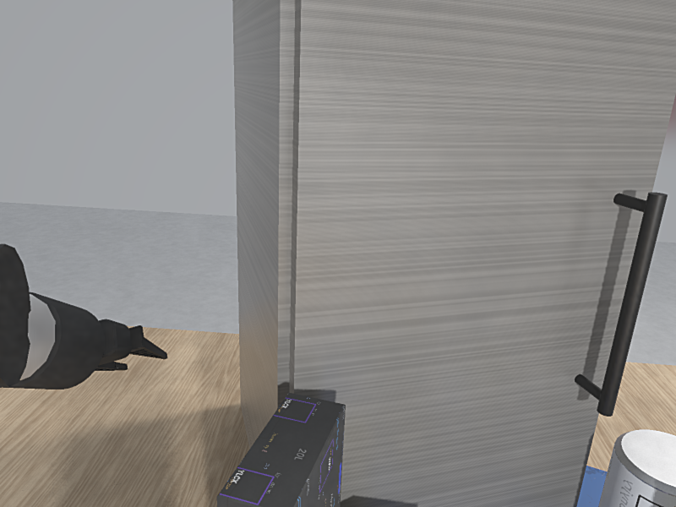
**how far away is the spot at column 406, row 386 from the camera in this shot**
36.1 cm.

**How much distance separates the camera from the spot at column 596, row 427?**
59.7 cm.

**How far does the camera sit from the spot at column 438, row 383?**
36.9 cm.

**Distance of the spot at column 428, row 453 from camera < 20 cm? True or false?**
False.

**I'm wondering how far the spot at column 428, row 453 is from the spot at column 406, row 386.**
6.5 cm.

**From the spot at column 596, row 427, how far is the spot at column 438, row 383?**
33.9 cm.

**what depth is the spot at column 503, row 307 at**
36.3 cm.

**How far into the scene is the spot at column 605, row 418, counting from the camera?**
61.5 cm.

